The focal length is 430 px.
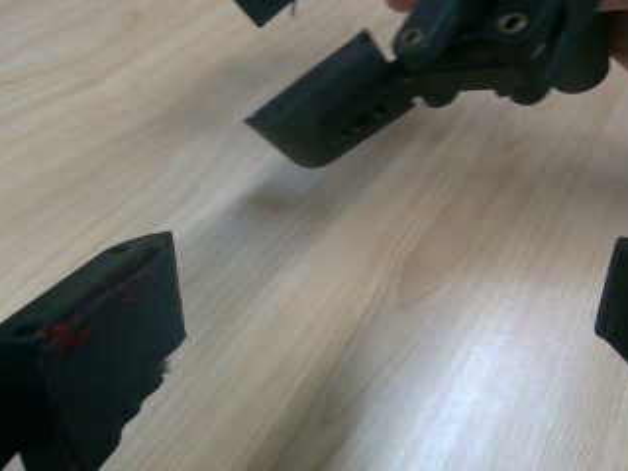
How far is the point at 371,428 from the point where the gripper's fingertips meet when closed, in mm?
85

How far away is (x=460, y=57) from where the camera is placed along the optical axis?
0.092 metres

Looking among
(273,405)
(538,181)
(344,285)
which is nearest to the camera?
(273,405)

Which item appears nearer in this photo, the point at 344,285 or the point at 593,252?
the point at 344,285

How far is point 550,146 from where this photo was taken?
0.256m

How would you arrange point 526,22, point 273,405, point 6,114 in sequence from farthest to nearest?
point 6,114 > point 273,405 > point 526,22

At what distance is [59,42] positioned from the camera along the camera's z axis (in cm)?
24.4

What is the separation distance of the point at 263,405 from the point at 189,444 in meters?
0.029

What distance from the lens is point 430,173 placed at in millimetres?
232

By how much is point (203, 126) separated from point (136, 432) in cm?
14.6

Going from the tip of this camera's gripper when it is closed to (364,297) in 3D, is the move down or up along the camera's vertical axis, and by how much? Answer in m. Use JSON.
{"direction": "down", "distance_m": 0.020}

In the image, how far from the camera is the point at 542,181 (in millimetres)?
241

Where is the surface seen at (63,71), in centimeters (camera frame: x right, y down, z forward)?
(-13.0, -8.6, 23.4)

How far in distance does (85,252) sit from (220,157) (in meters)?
0.075

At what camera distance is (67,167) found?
205 mm

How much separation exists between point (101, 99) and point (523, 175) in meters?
0.235

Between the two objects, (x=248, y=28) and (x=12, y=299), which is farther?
(x=248, y=28)

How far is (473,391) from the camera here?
0.176 meters

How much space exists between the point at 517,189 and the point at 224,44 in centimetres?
19.3

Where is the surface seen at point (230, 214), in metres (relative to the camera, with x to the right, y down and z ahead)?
(-0.039, -0.010, 0.204)

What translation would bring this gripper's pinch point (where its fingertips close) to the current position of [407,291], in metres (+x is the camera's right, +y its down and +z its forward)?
(0.024, 0.018, 0.083)

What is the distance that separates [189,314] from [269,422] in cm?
5.4

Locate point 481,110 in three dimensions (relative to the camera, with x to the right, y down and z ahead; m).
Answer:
(0.107, -0.080, 0.263)

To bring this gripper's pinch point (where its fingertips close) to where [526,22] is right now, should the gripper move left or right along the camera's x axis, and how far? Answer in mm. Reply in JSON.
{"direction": "right", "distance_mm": 23}

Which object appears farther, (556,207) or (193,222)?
(556,207)

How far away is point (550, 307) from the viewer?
200mm

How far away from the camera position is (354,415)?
0.166 meters
